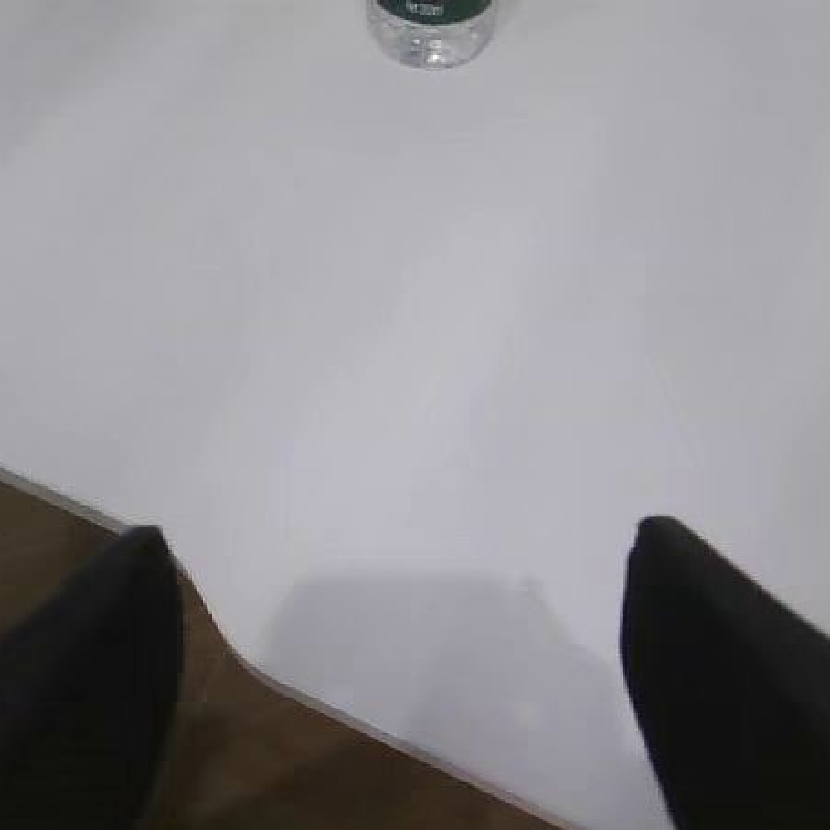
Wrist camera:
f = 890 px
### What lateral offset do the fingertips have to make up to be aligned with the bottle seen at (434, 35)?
Right 0.019 metres

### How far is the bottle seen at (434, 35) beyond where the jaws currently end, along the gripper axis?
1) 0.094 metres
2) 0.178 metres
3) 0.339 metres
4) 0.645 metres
3)

